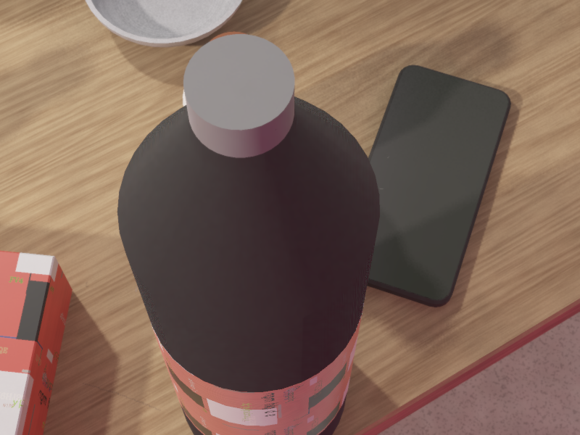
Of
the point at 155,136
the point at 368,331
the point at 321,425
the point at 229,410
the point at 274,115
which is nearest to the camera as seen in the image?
the point at 274,115

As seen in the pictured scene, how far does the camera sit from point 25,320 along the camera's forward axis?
538mm

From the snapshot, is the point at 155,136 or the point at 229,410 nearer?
the point at 155,136

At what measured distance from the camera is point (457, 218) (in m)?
0.61

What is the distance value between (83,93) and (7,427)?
0.719ft

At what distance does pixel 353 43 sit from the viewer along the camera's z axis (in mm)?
664

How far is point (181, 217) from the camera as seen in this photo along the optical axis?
32.7 cm

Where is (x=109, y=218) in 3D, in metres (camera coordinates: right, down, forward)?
(-0.102, 0.001, 0.616)

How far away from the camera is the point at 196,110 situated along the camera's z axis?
0.946ft

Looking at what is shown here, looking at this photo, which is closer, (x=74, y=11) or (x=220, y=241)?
(x=220, y=241)

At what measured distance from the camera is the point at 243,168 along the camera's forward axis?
305 millimetres

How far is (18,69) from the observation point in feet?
2.15

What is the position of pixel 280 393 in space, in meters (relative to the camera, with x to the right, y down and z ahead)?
(-0.004, 0.068, 0.422)

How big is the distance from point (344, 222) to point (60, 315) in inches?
10.95

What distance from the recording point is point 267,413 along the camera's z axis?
448 millimetres

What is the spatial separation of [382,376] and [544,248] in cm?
11.9

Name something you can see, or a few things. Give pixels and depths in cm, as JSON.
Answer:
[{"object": "bottle", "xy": [251, 245], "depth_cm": 32.5}]

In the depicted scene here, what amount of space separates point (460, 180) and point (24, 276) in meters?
0.25
